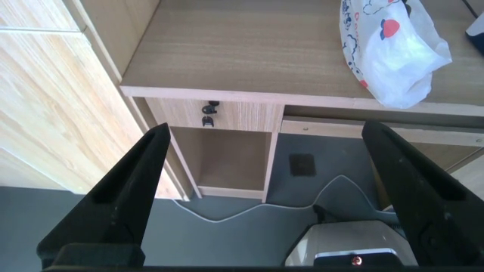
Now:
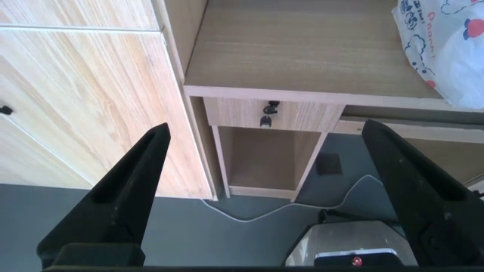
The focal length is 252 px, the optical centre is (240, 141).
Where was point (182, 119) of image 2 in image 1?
[129, 119]
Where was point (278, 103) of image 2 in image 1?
[218, 103]
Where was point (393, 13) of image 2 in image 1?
[338, 14]
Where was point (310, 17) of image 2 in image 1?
[258, 17]
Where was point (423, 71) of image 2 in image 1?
[357, 71]
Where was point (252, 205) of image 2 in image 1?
[223, 205]
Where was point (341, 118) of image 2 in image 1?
[284, 118]
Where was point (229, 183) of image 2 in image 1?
[198, 184]
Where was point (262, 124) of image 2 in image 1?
[204, 124]
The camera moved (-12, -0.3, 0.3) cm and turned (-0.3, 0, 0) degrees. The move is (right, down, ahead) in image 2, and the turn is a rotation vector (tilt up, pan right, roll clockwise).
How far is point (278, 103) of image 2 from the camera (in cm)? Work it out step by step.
Same point in image 1: (218, 103)
Lens distortion: small
Without the rotation = (218, 103) rotated by (0.3, 0, 0) degrees = (218, 102)
Shift in x = 218 - 278 = -60 px
Pixels from centre = 218 - 240 = -22 px
Depth = (focal length * move right - pixels from centre * move ahead) / shift = (252 * (-12) - (-22) * 0.3) / (-60) = (-3024 - (-6.6)) / (-60) = -3017.4 / (-60) = 50.3 cm
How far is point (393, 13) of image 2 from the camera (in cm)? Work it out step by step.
Same point in image 1: (338, 14)
Lens distortion: small
Without the rotation = (338, 14) rotated by (0.3, 0, 0) degrees = (338, 12)
Shift in x = 338 - 393 = -55 px
Pixels from centre = 338 - 240 = 98 px
Depth = (focal length * move right - pixels from centre * move ahead) / shift = (252 * (-12) - 98 * 0.3) / (-55) = (-3024 - 29.4) / (-55) = -3053.4 / (-55) = 55.5 cm
